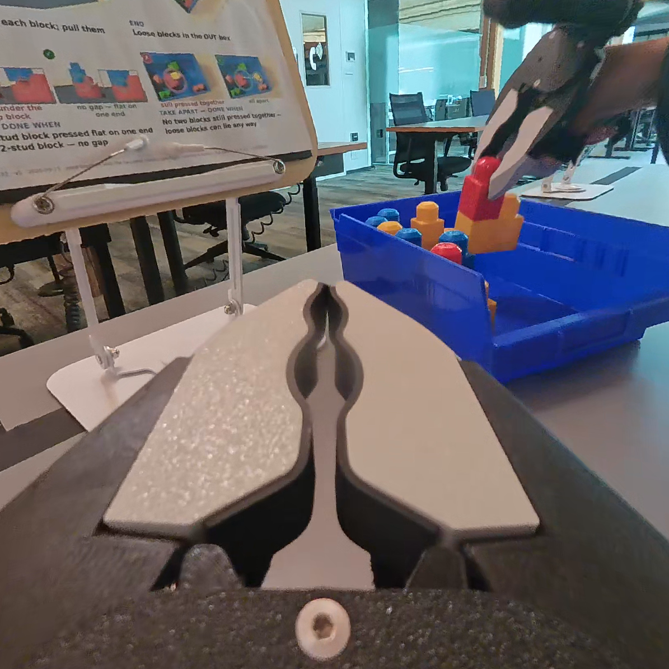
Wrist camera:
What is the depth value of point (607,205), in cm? 99.8 centimetres or so.
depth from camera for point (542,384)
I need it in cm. Approximately 37.0 centimetres.
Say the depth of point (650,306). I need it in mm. Its depth is about 376 millimetres.
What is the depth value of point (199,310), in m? Approximately 0.546 metres.
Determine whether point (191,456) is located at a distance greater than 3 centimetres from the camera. Yes
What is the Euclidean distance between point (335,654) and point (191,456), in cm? Estimated: 3.7 centimetres.
